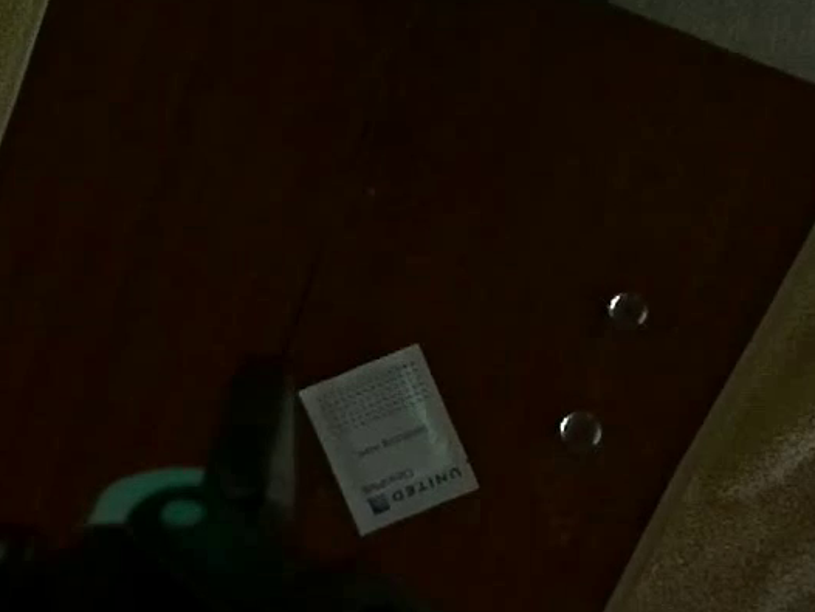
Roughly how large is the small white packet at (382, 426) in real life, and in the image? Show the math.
Physical size ~ 7.9 cm
Opposite edges: (357, 367), (419, 511)
Size in the image = sqrt((419 - 357)**2 + (511 - 367)**2) = 157 px
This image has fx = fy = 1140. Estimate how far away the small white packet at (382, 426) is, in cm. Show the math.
Distance = focal length * physical size / size in the image = 1140 * 7.9 / 157 = 57.4 cm
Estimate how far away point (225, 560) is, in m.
0.107
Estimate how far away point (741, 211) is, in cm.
55.1
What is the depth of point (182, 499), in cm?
11.6
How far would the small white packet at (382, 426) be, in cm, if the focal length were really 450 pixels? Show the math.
Distance = focal length * physical size / size in the image = 450 * 7.9 / 157 = 22.6 cm
